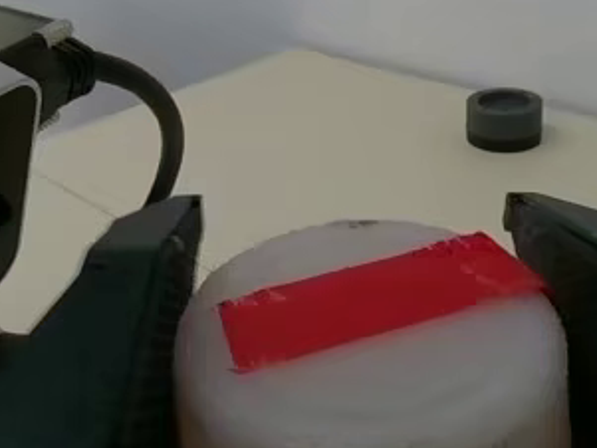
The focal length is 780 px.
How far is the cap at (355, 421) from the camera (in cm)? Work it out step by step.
True size: about 3.7 cm
Opposite edges: (181, 421), (568, 421)
Size in pixels = 568 - 181 = 387 px
Distance = focal length * true size / size in pixels = 780 * 3.7 / 387 = 7.5 cm
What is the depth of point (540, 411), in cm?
7.1
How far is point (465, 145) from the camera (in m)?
0.616
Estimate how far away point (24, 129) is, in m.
0.102
